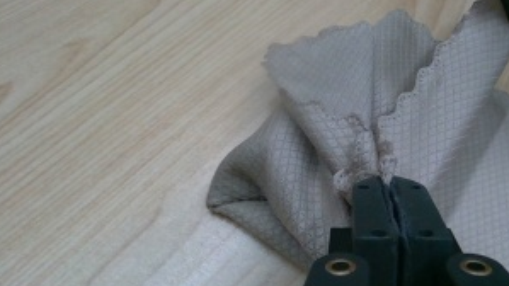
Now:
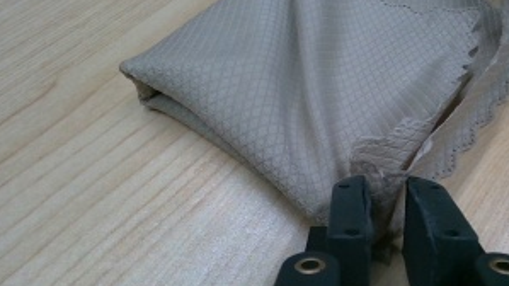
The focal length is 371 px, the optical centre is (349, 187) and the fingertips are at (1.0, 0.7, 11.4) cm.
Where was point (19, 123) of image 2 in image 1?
[131, 256]
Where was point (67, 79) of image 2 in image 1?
[169, 203]
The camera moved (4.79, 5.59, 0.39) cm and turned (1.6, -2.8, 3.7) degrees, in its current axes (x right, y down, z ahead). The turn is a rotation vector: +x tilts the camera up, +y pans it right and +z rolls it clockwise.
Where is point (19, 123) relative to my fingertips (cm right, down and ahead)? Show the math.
Same point in image 1: (131, 256)
Lens distortion: small
With the camera's turn undone = (131, 256) rotated by (-1.6, 2.8, -3.7) degrees = (159, 278)
Parallax in y = 278 − 123 = 155 px
Pixels from centre = 278 − 187 = 91 px
Depth = (focal length × move down − pixels from centre × move ahead) / parallax = (371 × 5.59 − 91 × 0.39) / 155 = (2073.89 − 35.49) / 155 = 2038.4 / 155 = 13.2 cm
Right of the camera ≈ -11.9 cm
Down from the camera ≈ -2.3 cm
Offset = (right, down, depth) − fingertips = (-11.9, -2.3, 13.2) − (1.0, 0.7, 11.4) = (-12.9, -3.0, 1.8) cm
Between the fingers? no
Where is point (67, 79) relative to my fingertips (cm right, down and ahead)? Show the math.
Same point in image 1: (169, 203)
Lens distortion: small
With the camera's turn undone = (169, 203) rotated by (-1.6, 2.8, -3.7) degrees = (192, 224)
Parallax in y = 224 − 79 = 145 px
Pixels from centre = 224 − 187 = 37 px
Depth = (focal length × move down − pixels from centre × move ahead) / parallax = (371 × 5.59 − 37 × 0.39) / 145 = (2073.89 − 14.43) / 145 = 2059.46 / 145 = 14.2 cm
Right of the camera = (x − centre x) × depth / focal length = (67 − 349) × 14.2 / 371 = -10.8 cm
Down from the camera = (y − centre y) × depth / focal length = (79 − 187) × 14.2 / 371 = -4.1 cm
Offset = (right, down, depth) − fingertips = (-10.8, -4.1, 14.2) − (1.0, 0.7, 11.4) = (-11.8, -4.8, 2.8) cm
Between the fingers? no
